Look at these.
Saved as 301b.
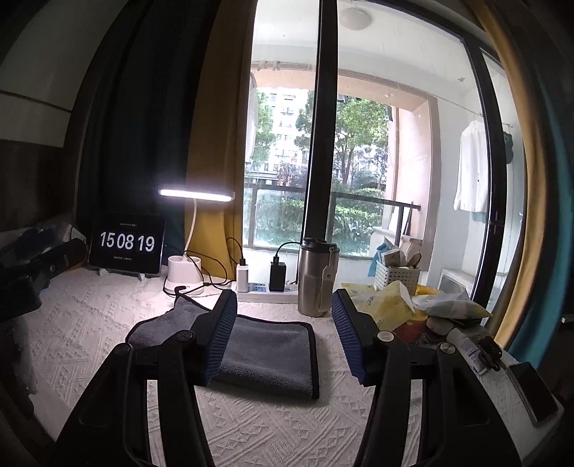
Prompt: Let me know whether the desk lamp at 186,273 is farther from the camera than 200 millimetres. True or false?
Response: True

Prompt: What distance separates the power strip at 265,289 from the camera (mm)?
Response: 538 millimetres

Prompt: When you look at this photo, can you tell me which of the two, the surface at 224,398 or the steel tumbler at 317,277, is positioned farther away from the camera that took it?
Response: The steel tumbler at 317,277

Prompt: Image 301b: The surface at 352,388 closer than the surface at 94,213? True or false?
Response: True

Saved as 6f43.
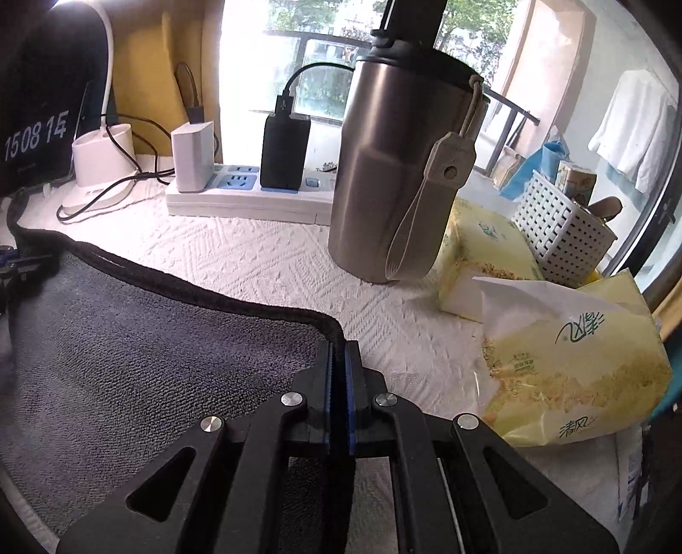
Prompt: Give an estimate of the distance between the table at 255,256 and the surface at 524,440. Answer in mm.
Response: 218 millimetres

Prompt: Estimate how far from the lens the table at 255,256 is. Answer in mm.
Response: 197 millimetres

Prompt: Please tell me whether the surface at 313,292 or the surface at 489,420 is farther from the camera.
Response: The surface at 313,292

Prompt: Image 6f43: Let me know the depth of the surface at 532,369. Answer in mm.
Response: 106 millimetres

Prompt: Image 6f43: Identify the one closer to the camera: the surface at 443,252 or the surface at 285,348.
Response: The surface at 285,348

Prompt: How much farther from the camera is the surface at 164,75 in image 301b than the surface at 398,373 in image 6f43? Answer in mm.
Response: 331 millimetres

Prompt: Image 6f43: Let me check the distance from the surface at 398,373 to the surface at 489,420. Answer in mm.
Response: 63 millimetres

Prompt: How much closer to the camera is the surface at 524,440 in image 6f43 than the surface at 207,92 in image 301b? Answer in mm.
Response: 387 millimetres

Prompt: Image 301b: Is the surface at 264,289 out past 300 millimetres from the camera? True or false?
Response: True

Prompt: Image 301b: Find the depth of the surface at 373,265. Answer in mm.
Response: 574 millimetres

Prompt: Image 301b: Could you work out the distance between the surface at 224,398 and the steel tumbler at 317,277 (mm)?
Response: 298 millimetres

